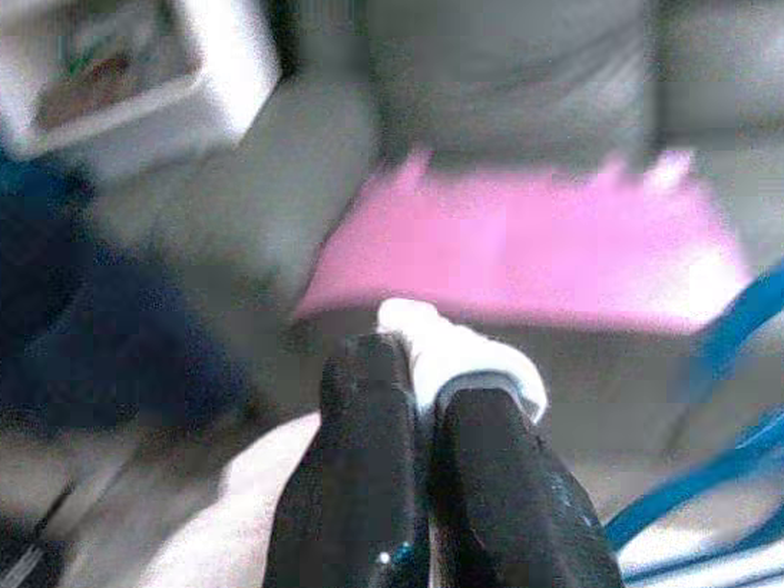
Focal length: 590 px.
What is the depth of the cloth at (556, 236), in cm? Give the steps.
Actual size ≈ 55.5 cm
Opposite edges: (339, 228), (737, 244)
Apparent size = √((737 − 339)² + (244 − 228)²) = 398 px
Distance from the camera = focal length × actual size / apparent size = 590 × 55.5 / 398 = 82.3 cm
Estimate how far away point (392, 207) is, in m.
0.918
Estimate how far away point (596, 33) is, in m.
0.963
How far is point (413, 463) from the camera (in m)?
0.065
